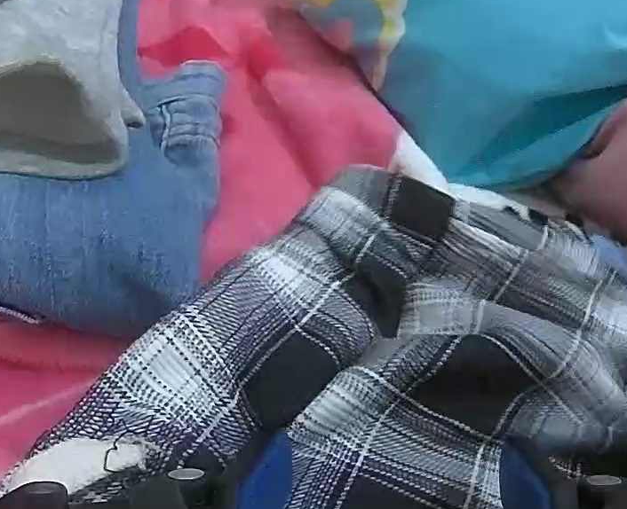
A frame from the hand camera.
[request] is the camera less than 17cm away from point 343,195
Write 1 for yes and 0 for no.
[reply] 0
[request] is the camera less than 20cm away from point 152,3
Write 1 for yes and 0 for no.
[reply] 0
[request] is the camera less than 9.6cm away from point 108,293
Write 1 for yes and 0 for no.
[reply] 0
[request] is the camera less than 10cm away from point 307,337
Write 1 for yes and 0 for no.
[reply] 0
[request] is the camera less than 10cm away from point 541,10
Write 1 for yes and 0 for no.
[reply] 0
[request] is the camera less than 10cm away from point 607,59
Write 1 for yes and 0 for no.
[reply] 0
